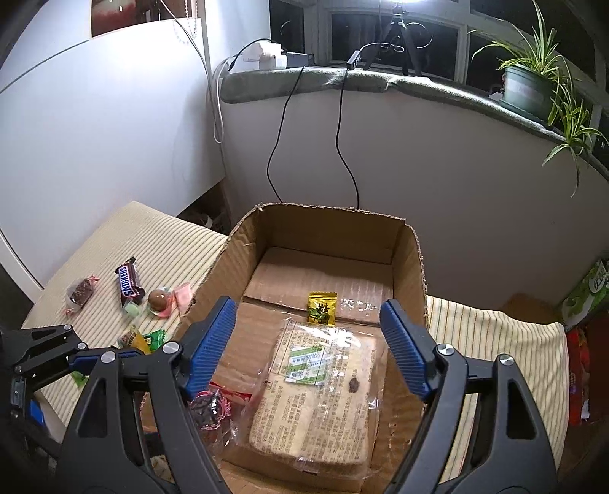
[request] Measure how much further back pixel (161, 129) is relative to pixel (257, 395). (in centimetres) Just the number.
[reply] 29.9
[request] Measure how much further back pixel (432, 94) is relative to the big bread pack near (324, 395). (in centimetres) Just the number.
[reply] 18.6
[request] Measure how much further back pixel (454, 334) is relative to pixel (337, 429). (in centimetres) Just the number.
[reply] 7.7
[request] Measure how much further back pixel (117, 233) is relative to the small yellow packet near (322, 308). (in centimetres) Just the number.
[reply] 11.3
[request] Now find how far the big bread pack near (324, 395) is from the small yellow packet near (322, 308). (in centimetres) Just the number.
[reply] 9.0
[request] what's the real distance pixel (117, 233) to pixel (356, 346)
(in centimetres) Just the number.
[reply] 42.6
